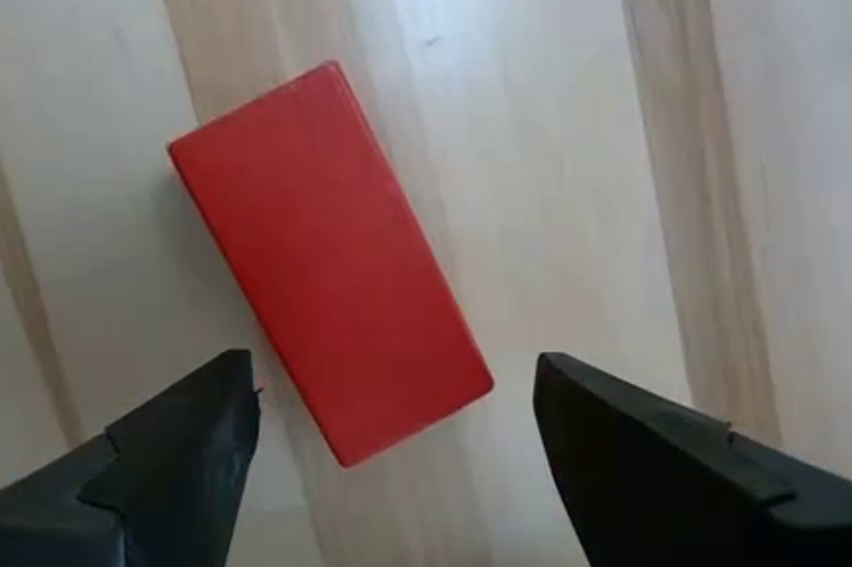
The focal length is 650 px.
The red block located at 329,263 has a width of 1 in.
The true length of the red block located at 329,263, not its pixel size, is 2 in.
